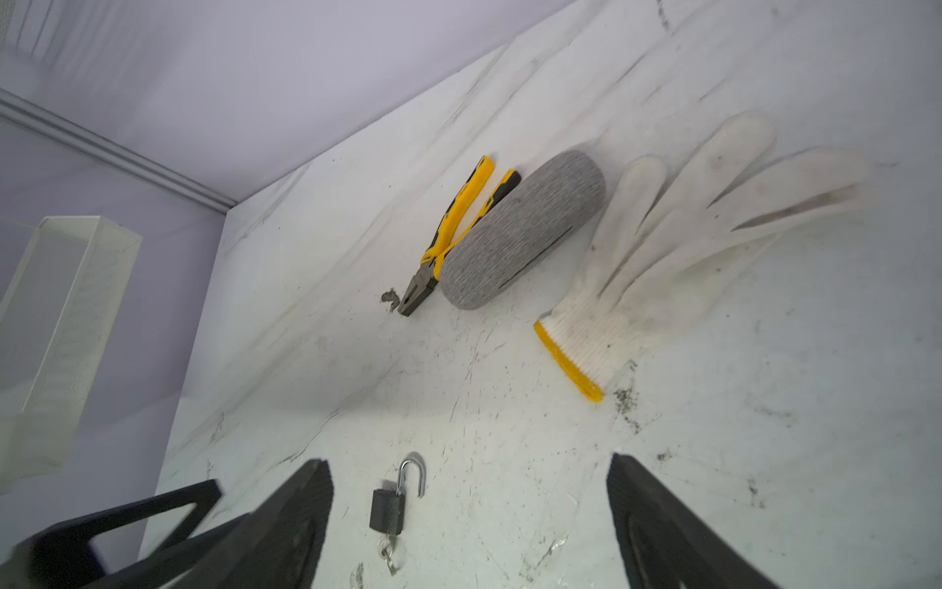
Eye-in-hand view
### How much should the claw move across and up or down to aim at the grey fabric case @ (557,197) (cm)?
right 7, up 3

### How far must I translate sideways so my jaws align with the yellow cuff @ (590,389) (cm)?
right 9

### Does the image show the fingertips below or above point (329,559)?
Above

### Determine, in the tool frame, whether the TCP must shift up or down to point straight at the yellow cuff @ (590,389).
down

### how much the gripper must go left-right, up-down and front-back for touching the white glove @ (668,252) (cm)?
right 14, up 0, forward 15

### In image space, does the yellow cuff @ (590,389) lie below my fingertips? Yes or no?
No

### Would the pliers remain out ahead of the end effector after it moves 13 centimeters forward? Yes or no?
Yes

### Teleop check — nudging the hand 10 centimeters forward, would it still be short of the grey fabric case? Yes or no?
Yes

